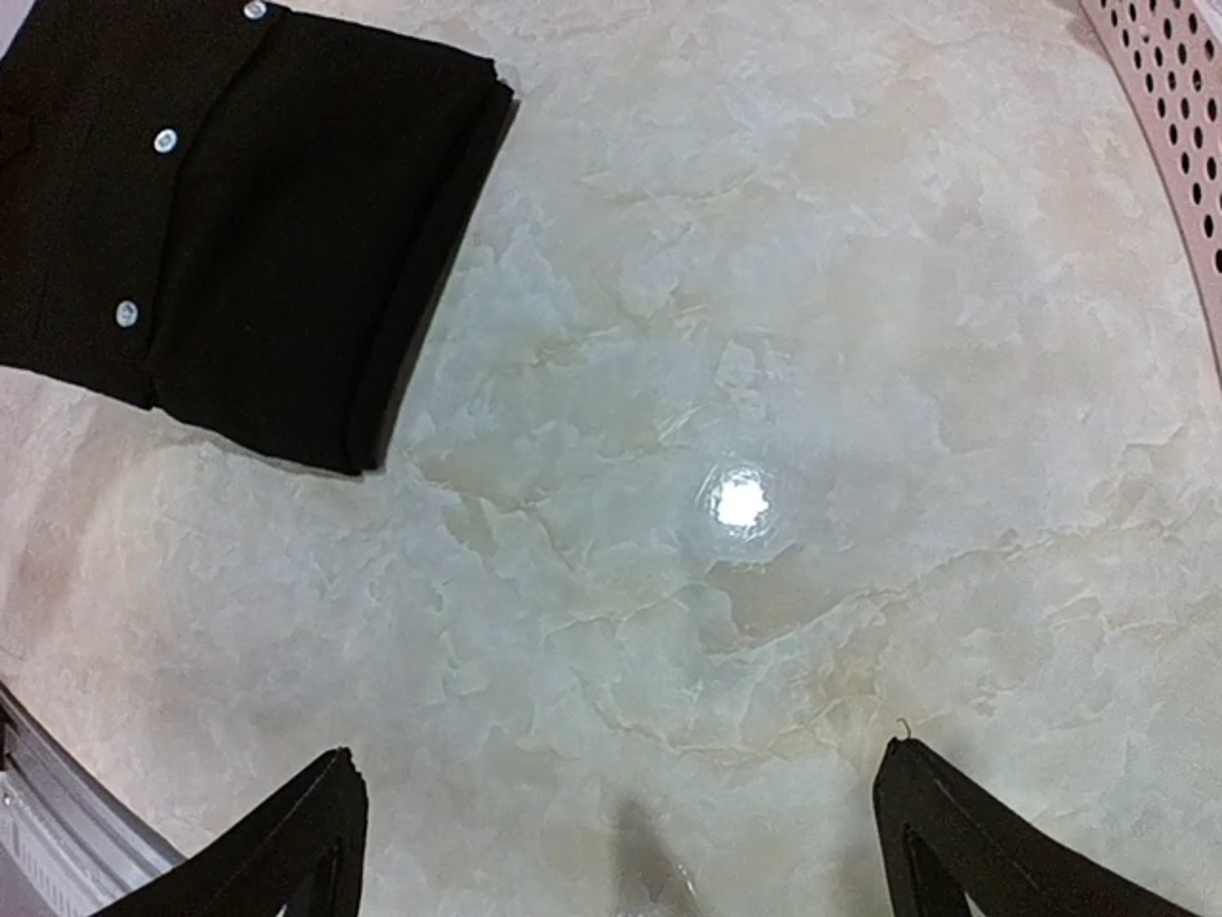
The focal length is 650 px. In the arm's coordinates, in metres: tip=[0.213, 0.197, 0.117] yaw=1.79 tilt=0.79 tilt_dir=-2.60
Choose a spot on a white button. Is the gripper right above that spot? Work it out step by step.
White button: at (128, 314)
Where the gripper would land: (725, 721)
Gap right in the image ~ -0.239 m
Gap up in the image ~ 0.158 m
Image right, in the arm's axes = (cos(yaw), sin(yaw)) = (cos(1.79), sin(1.79)) = (-0.217, 0.976)
Image up, in the arm's axes = (-sin(yaw), cos(yaw)) = (-0.976, -0.217)
Move = gap right * image right + gap up * image up = -0.239 * (-0.217, 0.976) + 0.158 * (-0.976, -0.217) = (-0.102, -0.268) m
Goal = tip + move = (0.213, 0.197) + (-0.102, -0.268) = (0.111, -0.071) m
Length of the move = sqrt((-0.102)**2 + (-0.268)**2) = 0.287 m
Lined up (within 0.02 m)? 0.287 >= 0.02, so no
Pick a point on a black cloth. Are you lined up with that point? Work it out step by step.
Black cloth: at (231, 272)
Where the gripper would land: (725, 721)
Gap right in the image ~ -0.190 m
Gap up in the image ~ 0.176 m
Image right, in the arm's axes = (cos(yaw), sin(yaw)) = (cos(1.79), sin(1.79)) = (-0.217, 0.976)
Image up, in the arm's axes = (-sin(yaw), cos(yaw)) = (-0.976, -0.217)
Move = gap right * image right + gap up * image up = -0.190 * (-0.217, 0.976) + 0.176 * (-0.976, -0.217) = (-0.131, -0.224) m
Goal = tip + move = (0.213, 0.197) + (-0.131, -0.224) = (0.082, -0.027) m
Length of the move = sqrt((-0.131)**2 + (-0.224)**2) = 0.259 m
Lined up (within 0.02 m)? 0.259 >= 0.02, so no
